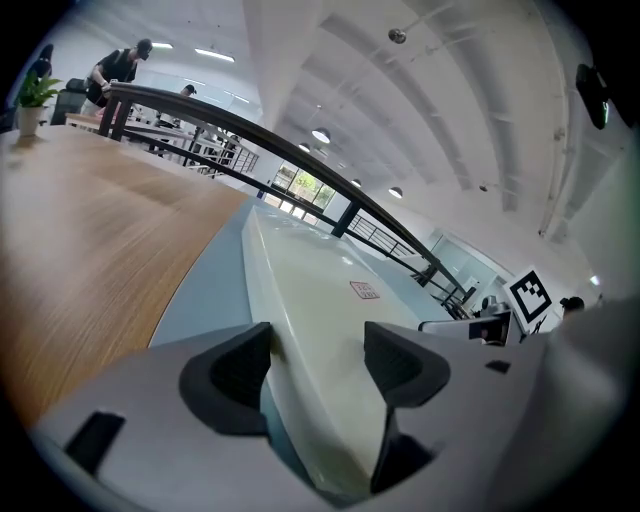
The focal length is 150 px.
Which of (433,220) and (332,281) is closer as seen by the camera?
(332,281)

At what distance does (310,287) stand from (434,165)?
5416 mm

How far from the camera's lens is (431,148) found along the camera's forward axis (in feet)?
9.656

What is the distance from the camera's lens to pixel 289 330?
0.093 metres

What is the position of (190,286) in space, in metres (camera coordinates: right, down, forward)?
(-0.128, 0.032, 0.121)

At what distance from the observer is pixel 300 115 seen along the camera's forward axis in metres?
4.040

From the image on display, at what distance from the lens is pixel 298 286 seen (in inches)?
4.83

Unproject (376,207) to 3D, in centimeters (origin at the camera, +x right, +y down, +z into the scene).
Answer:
(30.7, -25.7, 77.7)

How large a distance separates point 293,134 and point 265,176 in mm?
2085

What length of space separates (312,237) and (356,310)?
0.134 meters

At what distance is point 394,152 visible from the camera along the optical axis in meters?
3.960

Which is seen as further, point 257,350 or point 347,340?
point 347,340

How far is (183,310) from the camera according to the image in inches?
3.89

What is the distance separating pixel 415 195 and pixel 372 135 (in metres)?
2.871

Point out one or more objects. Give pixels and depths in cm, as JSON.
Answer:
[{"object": "box", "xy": [330, 301], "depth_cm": 12.6}]

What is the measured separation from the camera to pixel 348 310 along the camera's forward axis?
12.6cm

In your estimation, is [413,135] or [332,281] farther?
[413,135]

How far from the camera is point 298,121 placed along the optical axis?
14.468 feet
